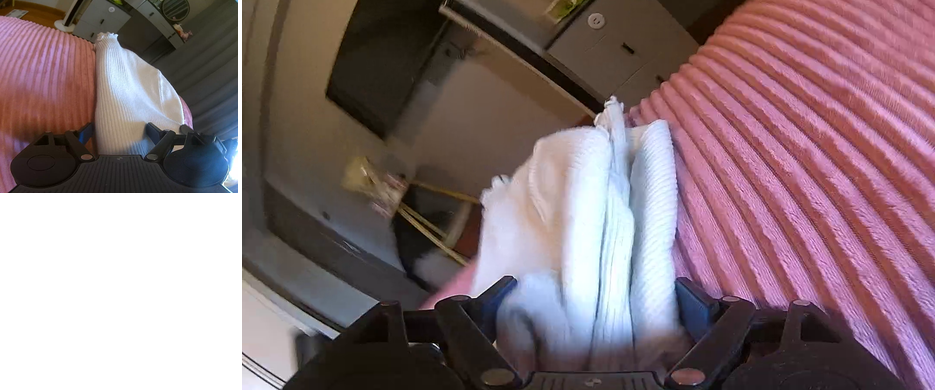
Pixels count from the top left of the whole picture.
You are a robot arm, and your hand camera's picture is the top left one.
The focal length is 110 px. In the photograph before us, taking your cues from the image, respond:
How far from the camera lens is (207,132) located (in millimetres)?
799

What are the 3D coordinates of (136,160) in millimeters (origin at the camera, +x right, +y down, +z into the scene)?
(10, 37, 60)

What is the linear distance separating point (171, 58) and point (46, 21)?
160.6 centimetres

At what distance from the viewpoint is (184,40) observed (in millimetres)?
1183

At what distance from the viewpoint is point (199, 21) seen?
990 millimetres

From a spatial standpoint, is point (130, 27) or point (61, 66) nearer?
point (61, 66)

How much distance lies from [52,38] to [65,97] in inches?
4.87

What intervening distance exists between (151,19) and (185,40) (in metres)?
0.627

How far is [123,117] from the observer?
13.1 centimetres

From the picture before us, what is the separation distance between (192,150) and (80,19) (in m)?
1.165

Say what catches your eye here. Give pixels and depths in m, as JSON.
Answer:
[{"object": "pink bed", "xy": [44, 77], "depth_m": 0.127}]

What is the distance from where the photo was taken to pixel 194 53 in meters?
1.031

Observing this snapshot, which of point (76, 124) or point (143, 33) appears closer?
point (76, 124)

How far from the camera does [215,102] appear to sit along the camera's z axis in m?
0.794

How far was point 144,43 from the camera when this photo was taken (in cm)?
157.3

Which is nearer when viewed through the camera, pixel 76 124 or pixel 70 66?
pixel 76 124

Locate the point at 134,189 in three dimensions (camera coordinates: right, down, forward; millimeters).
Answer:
(7, 43, 40)

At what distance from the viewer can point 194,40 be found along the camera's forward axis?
103.8 centimetres
